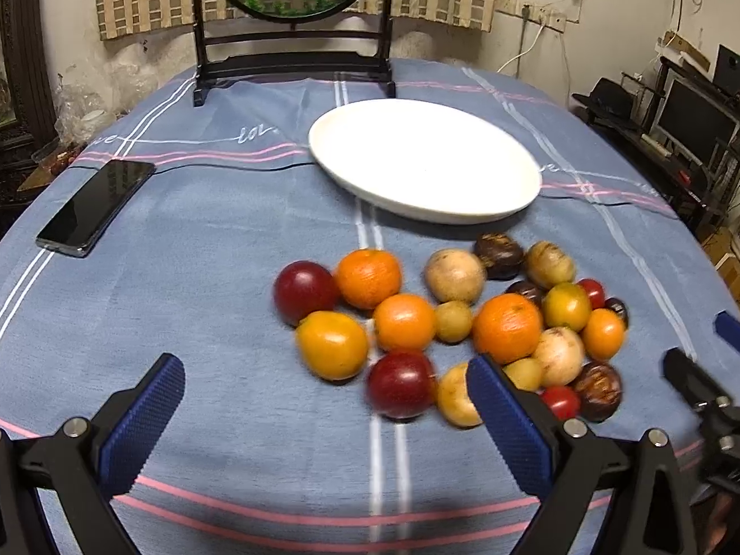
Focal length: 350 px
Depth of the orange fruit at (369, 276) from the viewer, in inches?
8.4 in
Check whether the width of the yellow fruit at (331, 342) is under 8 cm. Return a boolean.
true
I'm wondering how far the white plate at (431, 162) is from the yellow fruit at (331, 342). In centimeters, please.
27.1 cm
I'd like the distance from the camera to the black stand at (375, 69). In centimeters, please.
58.0 cm
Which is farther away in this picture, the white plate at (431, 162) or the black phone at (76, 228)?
the white plate
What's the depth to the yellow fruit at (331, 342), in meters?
0.178 m
